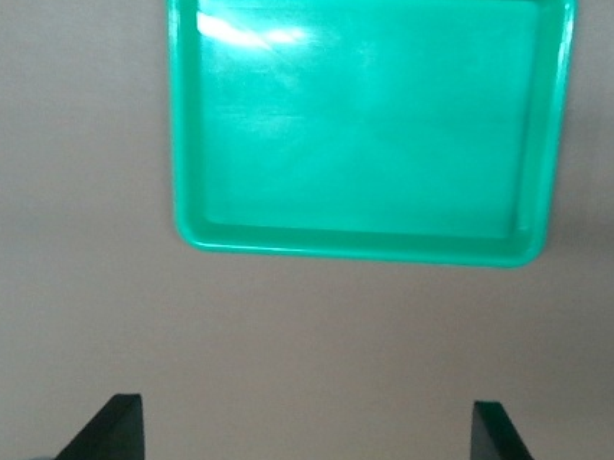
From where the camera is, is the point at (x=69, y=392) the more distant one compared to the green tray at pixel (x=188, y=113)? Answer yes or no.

yes

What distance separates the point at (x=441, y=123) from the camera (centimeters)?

49.5

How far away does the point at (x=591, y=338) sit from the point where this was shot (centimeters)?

54.1

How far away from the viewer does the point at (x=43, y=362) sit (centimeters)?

61.4

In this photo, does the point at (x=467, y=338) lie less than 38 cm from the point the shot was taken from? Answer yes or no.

no

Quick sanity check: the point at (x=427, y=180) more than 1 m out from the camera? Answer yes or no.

no

